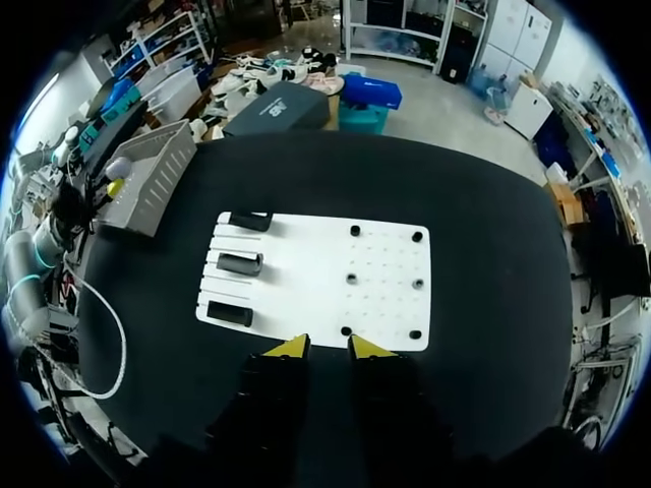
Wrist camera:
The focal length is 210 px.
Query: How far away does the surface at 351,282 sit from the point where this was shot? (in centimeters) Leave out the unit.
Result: 24.7
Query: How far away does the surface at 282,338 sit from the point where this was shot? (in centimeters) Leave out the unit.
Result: 23.3
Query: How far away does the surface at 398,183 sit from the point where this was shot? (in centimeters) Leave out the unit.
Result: 29.9
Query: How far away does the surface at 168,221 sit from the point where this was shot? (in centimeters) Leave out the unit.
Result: 30.5
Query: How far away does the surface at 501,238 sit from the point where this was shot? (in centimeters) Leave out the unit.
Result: 26.3
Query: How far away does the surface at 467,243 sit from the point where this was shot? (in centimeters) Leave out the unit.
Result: 26.3
